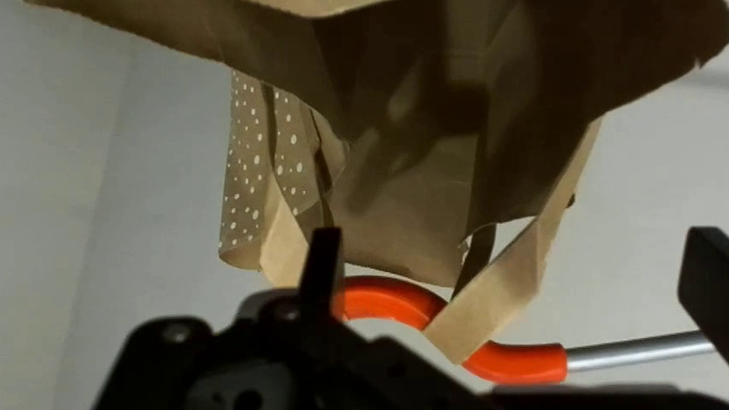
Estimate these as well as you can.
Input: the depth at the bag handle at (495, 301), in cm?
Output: 20.9 centimeters.
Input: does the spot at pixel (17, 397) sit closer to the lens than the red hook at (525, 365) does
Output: No.
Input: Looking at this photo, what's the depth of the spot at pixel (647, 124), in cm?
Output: 49.3 centimeters.
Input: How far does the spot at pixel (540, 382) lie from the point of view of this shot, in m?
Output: 0.233 meters.
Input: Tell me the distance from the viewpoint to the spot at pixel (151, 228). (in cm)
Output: 108.9 centimeters.
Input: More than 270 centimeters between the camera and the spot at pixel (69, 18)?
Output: No.
